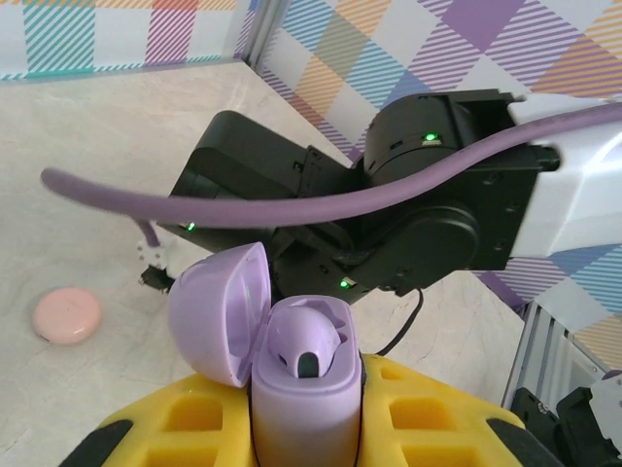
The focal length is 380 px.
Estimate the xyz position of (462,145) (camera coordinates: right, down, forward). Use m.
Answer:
(0.063, -0.036, 0.152)

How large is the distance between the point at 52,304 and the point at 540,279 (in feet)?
2.344

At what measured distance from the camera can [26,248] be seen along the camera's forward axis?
0.352 metres

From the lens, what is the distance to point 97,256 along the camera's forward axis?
0.377 m

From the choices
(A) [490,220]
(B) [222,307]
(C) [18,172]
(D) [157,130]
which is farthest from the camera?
(D) [157,130]

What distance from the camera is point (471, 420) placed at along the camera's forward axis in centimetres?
6.1

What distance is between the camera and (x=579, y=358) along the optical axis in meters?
0.631

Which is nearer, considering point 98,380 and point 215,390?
point 215,390

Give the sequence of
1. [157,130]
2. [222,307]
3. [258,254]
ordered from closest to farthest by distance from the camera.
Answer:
[222,307]
[258,254]
[157,130]

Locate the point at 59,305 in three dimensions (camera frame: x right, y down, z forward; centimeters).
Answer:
(-20.6, 6.0, 31.6)

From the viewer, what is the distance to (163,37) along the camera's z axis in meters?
0.621

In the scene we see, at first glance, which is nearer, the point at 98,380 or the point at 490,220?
the point at 490,220

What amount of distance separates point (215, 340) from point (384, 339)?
44.1cm

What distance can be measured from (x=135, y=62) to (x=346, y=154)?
0.418 m

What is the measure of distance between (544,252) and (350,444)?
0.473 feet

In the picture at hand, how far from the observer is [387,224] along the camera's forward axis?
0.157 metres

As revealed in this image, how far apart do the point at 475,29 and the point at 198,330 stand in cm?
66.9

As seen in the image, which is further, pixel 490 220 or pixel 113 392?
pixel 113 392

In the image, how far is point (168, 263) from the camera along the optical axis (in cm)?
26.1

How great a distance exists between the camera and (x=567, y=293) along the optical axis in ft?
2.121

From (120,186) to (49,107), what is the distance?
14.6 centimetres

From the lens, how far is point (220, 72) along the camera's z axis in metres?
0.694

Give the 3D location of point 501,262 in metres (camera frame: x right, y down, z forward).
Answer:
(0.089, 0.012, 0.172)
